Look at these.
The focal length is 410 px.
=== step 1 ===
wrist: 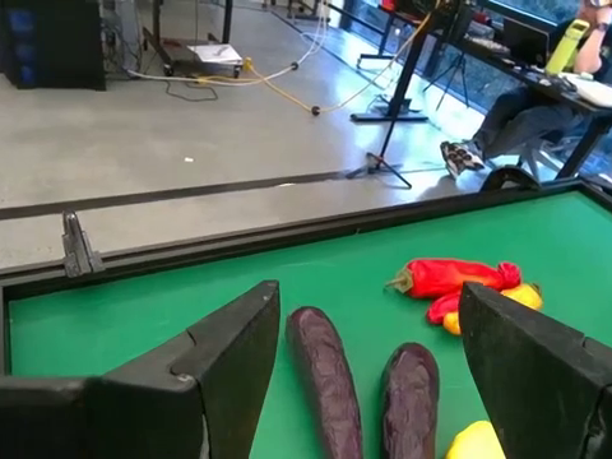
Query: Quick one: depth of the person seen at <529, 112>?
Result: The distance between the lens and the person seen at <529, 112> is 2.17 m.
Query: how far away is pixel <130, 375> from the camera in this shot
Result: The photo places pixel <130, 375> at a depth of 0.06 m.
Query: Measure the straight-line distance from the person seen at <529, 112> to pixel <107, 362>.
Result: The Euclidean distance from the person seen at <529, 112> to pixel <107, 362> measures 2.41 m.
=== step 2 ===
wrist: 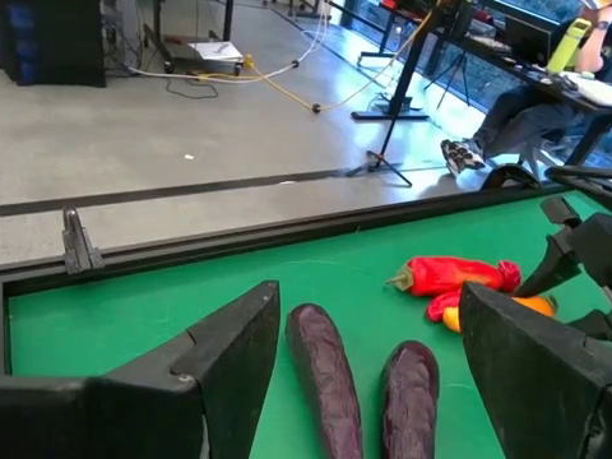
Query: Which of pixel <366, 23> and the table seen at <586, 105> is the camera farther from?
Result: Of pixel <366, 23> and the table seen at <586, 105>, the camera is farther from pixel <366, 23>.
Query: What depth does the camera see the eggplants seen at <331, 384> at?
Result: The eggplants seen at <331, 384> sit 0.28 m from the camera.
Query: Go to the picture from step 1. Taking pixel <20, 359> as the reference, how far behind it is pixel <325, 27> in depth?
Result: The additional distance from the camera to pixel <325, 27>, beyond pixel <20, 359>, is 3.46 m.
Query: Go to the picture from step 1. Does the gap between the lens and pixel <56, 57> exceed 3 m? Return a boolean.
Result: false
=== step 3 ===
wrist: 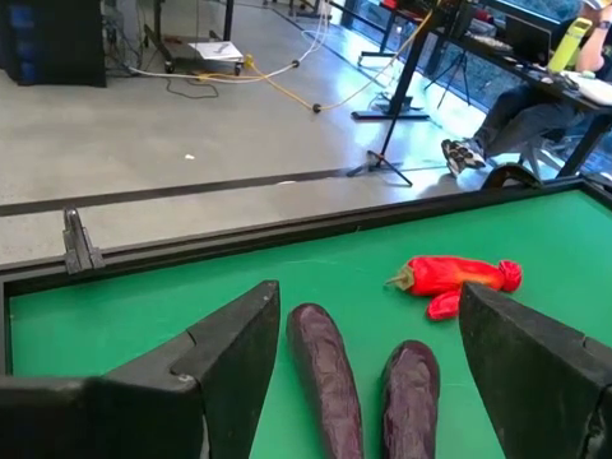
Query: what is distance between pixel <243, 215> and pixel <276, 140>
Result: The real-world distance between pixel <243, 215> and pixel <276, 140> is approximately 0.71 m.
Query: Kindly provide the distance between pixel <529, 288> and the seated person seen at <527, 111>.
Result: The Euclidean distance from pixel <529, 288> to the seated person seen at <527, 111> measures 2.10 m.
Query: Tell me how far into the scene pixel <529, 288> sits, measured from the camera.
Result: Pixel <529, 288> is at a depth of 0.45 m.
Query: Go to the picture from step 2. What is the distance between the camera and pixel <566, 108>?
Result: Seen from the camera, pixel <566, 108> lies at a depth of 2.09 m.
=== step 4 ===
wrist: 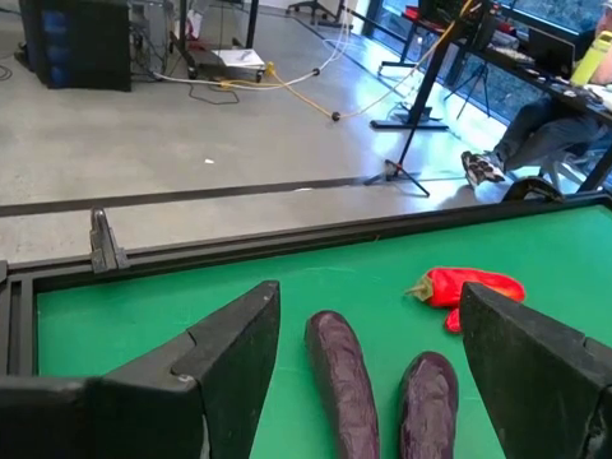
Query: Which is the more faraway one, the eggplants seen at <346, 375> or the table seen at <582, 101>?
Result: Between the eggplants seen at <346, 375> and the table seen at <582, 101>, the greater distance from the camera belongs to the table.
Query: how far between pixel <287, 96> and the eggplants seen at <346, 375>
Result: The distance of pixel <287, 96> from the eggplants seen at <346, 375> is about 2.67 m.
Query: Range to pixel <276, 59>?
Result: Pixel <276, 59> lies at roughly 3.23 m from the camera.
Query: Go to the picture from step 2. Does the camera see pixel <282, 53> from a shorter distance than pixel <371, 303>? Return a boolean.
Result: false
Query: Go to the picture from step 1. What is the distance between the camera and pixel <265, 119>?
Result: Relative to the camera, pixel <265, 119> sits at a depth of 2.44 m.
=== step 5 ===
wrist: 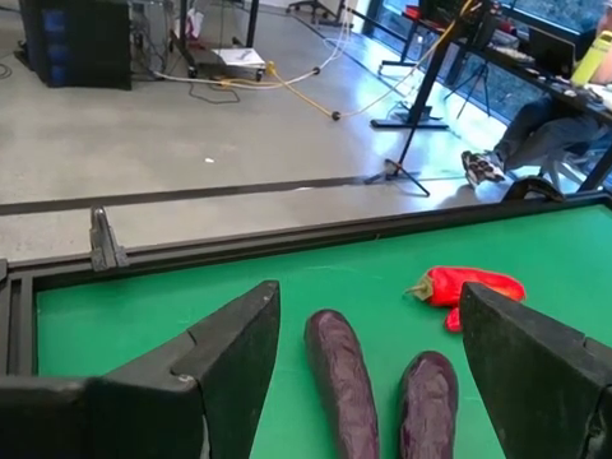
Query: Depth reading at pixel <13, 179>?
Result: Looking through the camera, pixel <13, 179> is about 1.62 m away.
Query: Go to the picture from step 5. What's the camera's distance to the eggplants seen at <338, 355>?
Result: The camera is separated from the eggplants seen at <338, 355> by 0.30 m.
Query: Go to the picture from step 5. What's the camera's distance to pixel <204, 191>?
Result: As far as I can tell, pixel <204, 191> is 1.78 m from the camera.
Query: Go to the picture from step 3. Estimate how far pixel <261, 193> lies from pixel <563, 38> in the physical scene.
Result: The segment joining pixel <563, 38> and pixel <261, 193> has a length of 1.50 m.
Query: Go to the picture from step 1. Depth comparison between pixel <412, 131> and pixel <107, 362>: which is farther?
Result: Of pixel <412, 131> and pixel <107, 362>, the more distant from the viewpoint is pixel <412, 131>.
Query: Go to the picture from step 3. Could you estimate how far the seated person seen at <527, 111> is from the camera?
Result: In camera coordinates, the seated person seen at <527, 111> has a depth of 2.18 m.
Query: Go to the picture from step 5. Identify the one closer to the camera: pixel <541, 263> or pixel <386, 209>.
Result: Between pixel <541, 263> and pixel <386, 209>, the lens is nearest to pixel <541, 263>.
